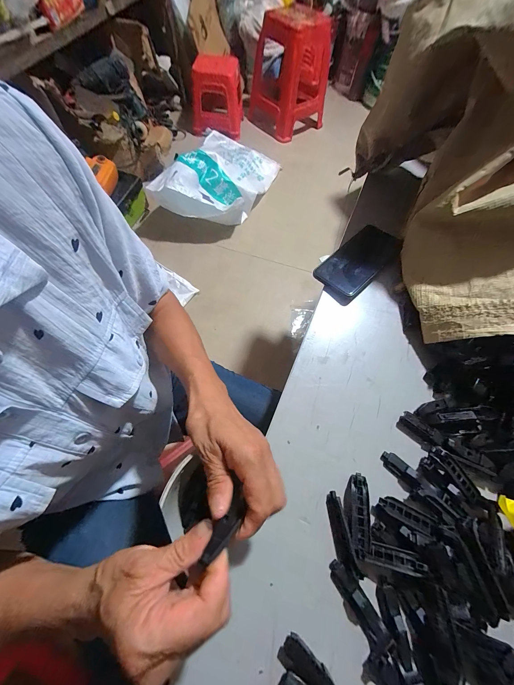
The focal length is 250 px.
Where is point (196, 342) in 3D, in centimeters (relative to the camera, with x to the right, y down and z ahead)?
(-8.0, 0.0, 33.2)

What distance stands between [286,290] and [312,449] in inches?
33.53

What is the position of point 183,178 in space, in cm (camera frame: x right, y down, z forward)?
(-29.7, -66.5, 101.7)

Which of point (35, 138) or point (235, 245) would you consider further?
point (235, 245)

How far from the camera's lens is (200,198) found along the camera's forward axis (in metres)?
1.037

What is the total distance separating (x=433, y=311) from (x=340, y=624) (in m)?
0.374

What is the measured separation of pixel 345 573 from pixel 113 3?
195.9 cm

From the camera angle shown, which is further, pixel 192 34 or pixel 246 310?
pixel 192 34

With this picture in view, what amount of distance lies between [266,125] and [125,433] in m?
2.042

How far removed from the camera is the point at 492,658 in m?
0.227

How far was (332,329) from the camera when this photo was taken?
378 mm

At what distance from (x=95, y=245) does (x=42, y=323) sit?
7.7 centimetres

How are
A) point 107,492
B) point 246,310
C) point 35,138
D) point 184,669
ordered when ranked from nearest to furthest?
point 35,138 < point 184,669 < point 107,492 < point 246,310

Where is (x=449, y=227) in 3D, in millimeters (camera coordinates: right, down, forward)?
(278, -165, 362)

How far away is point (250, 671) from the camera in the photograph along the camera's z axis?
22.6 cm

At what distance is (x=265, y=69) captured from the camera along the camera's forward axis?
1.586 meters

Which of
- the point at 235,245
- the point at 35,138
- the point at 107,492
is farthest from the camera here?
the point at 235,245

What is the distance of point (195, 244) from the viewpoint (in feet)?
3.768

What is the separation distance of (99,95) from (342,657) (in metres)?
1.737

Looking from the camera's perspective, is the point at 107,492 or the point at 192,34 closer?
the point at 107,492

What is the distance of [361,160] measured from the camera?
1.767 ft

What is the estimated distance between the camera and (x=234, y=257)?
116.7 centimetres

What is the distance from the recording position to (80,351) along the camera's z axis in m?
0.214
